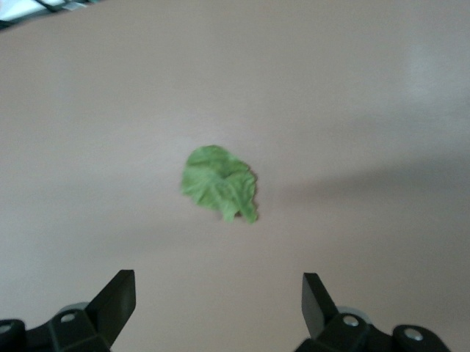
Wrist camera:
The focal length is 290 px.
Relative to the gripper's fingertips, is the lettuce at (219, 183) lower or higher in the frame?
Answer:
The lettuce at (219, 183) is higher in the frame.
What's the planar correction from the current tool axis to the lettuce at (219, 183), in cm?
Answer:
It's 1.4 centimeters left and 3.6 centimeters up in the gripper's frame.
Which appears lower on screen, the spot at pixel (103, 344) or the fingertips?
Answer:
In the picture, the spot at pixel (103, 344) appears lower than the fingertips.
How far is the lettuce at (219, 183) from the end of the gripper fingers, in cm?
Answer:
23.8 centimeters in a straight line.
